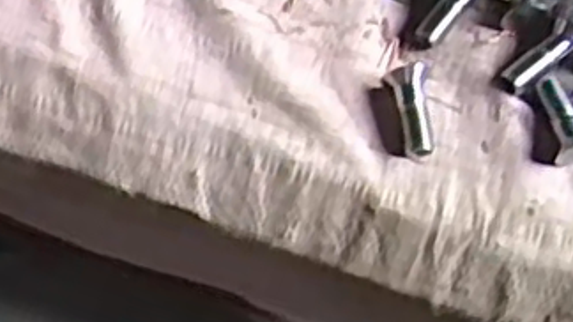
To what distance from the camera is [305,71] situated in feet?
1.347

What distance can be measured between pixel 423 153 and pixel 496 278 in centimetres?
6.0

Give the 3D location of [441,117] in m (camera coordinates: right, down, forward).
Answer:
(0.063, -0.018, 0.416)

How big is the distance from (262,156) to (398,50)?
0.078m

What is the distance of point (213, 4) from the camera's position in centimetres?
41.2

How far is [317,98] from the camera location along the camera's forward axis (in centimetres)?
40.6

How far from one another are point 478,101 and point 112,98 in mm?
149

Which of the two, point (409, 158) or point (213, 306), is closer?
point (409, 158)

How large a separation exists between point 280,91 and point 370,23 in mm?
52

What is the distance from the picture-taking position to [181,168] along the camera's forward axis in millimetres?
399

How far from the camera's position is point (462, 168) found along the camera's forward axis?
16.04 inches

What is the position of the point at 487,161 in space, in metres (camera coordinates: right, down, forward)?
(0.080, 0.000, 0.410)

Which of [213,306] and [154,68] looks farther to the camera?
[213,306]

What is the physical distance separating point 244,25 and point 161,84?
0.140ft

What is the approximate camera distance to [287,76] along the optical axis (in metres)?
0.406

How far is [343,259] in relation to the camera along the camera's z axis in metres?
0.414

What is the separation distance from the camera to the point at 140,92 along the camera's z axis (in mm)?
395

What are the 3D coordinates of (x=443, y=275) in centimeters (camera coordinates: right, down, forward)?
(6.3, 4.6, 41.2)

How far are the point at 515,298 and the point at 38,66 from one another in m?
0.214

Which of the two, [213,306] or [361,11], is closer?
[361,11]

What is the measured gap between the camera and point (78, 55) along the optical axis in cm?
39.7
